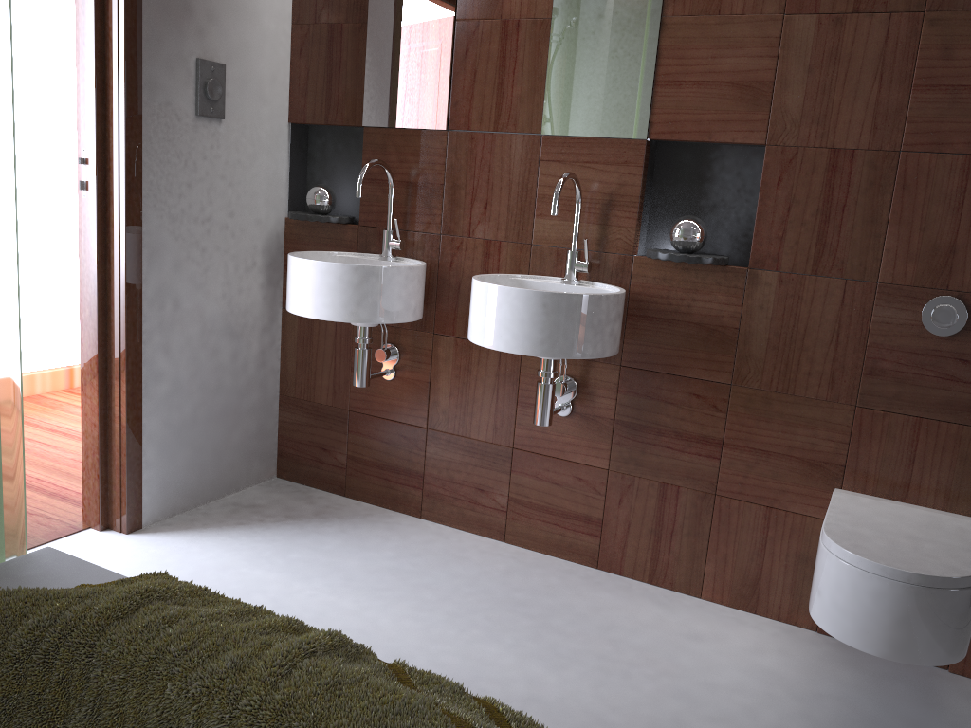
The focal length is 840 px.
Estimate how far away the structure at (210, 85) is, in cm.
253.2
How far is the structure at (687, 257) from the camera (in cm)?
230.2
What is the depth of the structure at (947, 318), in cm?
201.5
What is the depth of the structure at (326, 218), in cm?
285.4
